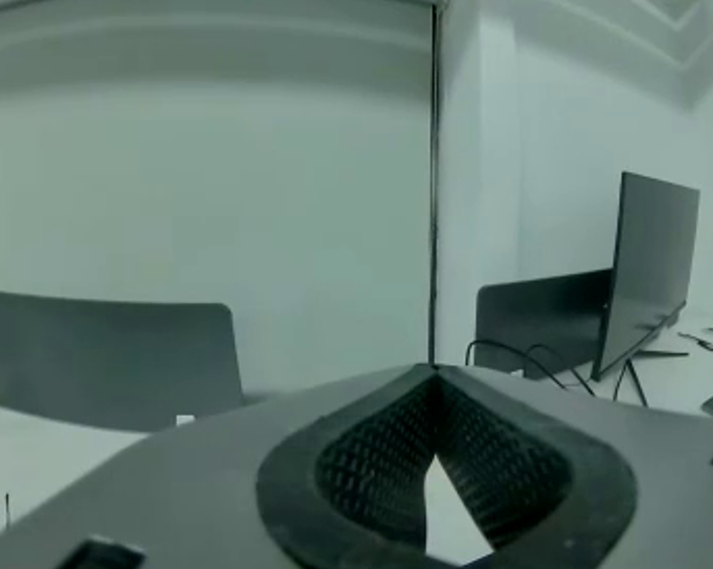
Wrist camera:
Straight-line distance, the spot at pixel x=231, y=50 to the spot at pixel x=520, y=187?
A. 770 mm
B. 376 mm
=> A. 770 mm
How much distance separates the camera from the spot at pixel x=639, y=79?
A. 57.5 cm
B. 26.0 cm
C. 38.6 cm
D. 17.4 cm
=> A. 57.5 cm
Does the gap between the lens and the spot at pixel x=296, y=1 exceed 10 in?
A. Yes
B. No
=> A. Yes
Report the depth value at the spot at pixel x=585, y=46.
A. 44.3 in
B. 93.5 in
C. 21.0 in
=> C. 21.0 in
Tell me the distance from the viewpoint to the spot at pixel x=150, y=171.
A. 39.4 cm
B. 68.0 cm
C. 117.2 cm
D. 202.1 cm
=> B. 68.0 cm
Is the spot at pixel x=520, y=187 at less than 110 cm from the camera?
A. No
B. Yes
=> B. Yes
